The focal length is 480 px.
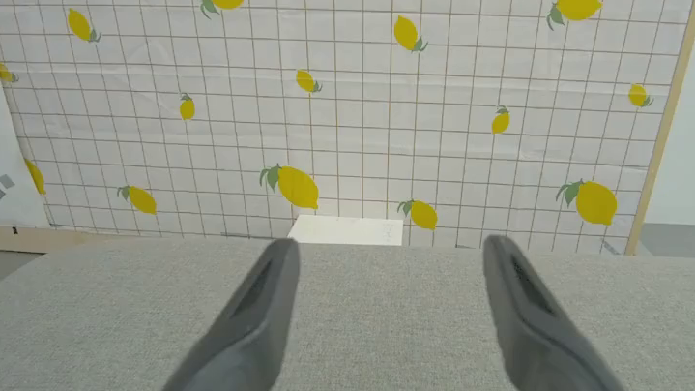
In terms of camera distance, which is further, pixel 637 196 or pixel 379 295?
pixel 637 196

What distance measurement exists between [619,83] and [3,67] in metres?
1.172

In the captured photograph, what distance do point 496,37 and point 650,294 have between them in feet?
1.918

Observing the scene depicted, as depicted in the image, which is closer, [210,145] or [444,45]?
[444,45]

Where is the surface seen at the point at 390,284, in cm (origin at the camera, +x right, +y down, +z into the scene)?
(3.5, 7.2, 38.5)

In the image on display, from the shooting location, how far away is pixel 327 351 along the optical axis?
12.27 inches

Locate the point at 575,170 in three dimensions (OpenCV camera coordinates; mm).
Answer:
(441, -48, 903)

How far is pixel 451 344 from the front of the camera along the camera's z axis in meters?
0.315

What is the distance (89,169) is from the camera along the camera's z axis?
104.5 centimetres

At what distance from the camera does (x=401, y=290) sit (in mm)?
376

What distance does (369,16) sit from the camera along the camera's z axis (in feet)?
2.774

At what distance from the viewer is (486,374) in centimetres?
28.7

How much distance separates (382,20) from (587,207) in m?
0.539

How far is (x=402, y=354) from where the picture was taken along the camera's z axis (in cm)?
30.5

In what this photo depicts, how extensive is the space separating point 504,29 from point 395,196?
37.1 centimetres

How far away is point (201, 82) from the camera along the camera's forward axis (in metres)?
0.933

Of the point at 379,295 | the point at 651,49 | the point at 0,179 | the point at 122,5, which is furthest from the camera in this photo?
the point at 0,179

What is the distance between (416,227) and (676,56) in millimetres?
563

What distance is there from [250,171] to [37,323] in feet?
2.145

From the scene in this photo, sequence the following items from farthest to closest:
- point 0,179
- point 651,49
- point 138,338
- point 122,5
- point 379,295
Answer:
point 0,179 > point 122,5 > point 651,49 > point 379,295 > point 138,338

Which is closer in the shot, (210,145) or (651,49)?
(651,49)

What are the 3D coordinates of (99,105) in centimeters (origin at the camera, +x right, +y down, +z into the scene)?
(-49.6, -18.0, 98.0)

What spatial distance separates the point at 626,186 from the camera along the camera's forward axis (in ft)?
2.950
